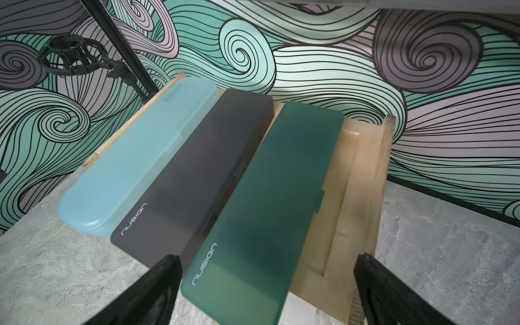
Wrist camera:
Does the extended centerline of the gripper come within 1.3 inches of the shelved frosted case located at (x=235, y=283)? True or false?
false

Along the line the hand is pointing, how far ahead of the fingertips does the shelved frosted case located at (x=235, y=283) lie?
around 2.0 centimeters

